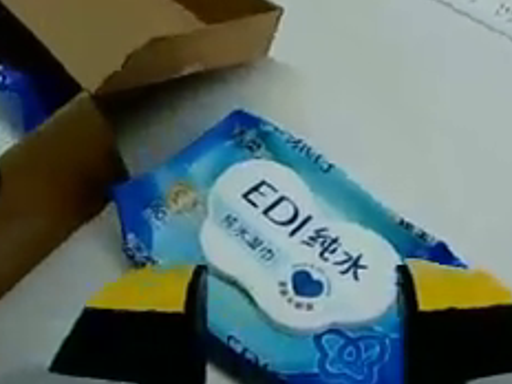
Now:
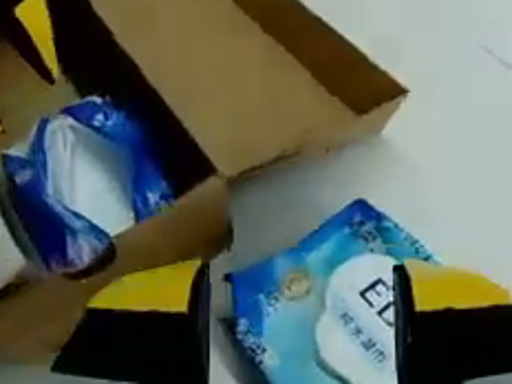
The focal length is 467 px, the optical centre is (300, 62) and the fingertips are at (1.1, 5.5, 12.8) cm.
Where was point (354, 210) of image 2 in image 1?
[233, 121]
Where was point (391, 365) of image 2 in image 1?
[281, 265]
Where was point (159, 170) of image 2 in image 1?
[44, 107]
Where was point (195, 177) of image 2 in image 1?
[66, 100]
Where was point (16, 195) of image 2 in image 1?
out of view
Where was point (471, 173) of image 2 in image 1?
[363, 80]
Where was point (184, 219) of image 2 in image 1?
[54, 136]
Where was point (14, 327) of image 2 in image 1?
out of view
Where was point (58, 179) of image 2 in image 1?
out of view
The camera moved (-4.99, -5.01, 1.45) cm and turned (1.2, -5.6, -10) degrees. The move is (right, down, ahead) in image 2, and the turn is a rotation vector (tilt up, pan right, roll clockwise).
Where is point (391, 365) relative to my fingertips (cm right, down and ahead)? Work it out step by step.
Same point in image 1: (281, 265)
Lens distortion: too large to triangulate
Estimated depth ≈ 19.0 cm
Right of the camera ≈ 4.5 cm
Down from the camera ≈ 14.8 cm
Offset = (right, down, depth) − fingertips = (4.5, 14.8, 19.0) − (1.1, 5.5, 12.8) = (3.4, 9.3, 6.2) cm
Would closing now pinch that exact spot? no
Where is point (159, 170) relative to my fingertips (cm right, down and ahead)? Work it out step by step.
Same point in image 1: (44, 107)
Lens distortion: noticeable, but triangulation still works here
Without the rotation = (44, 107) rotated by (-1.2, 5.6, 10) degrees = (96, 75)
Parallax in y = 75 − 170 = -95 px
Pixels from centre = 75 − 62 = 13 px
Depth = (focal length × move down − pixels from centre × move ahead) ÷ parallax = (467 × (-5.01) − 13 × 1.45) ÷ (-95) = (-2339.67 − 18.85) ÷ (-95) = -2358.52 ÷ (-95) = 24.8 cm
Right of the camera ≈ -7.9 cm
Down from the camera ≈ 6.1 cm
Offset = (right, down, depth) − fingertips = (-7.9, 6.1, 24.8) − (1.1, 5.5, 12.8) = (-9.0, 0.6, 12.0) cm
Would closing now pinch that exact spot? no
